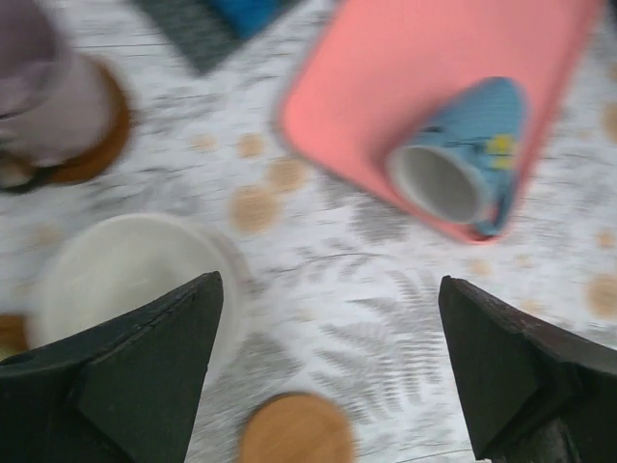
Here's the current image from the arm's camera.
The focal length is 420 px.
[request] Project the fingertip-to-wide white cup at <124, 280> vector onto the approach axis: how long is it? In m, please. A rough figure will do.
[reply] 0.09
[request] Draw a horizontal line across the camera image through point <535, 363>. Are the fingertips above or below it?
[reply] above
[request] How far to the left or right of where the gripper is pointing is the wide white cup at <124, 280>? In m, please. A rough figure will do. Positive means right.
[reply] -0.16
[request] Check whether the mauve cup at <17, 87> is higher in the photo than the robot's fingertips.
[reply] yes
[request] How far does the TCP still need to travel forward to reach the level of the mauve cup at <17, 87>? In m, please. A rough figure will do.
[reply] 0.16
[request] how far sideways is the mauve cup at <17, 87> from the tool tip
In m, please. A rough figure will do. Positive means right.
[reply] -0.20
